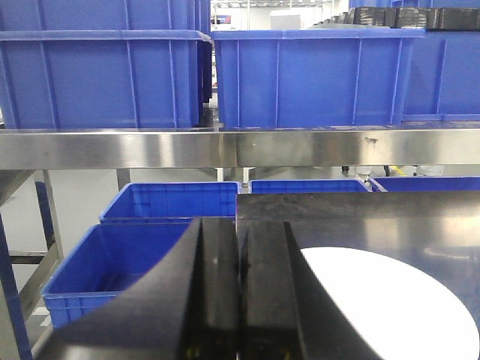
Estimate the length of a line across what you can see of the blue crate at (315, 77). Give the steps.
Physical size ~ 32.7 cm
Edge pixels: (218, 80), (408, 76)
Size in pixels = sqrt((408 - 218)**2 + (80 - 76)**2) = 190 px
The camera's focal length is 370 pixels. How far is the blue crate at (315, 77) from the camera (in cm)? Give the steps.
Depth = focal length * physical size / size in pixels = 370 * 32.7 / 190 = 63.7 cm
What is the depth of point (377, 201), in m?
0.57
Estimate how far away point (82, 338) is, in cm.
5.6
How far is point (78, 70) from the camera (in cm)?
60.6
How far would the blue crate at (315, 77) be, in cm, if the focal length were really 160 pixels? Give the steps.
Depth = focal length * physical size / size in pixels = 160 * 32.7 / 190 = 27.5 cm
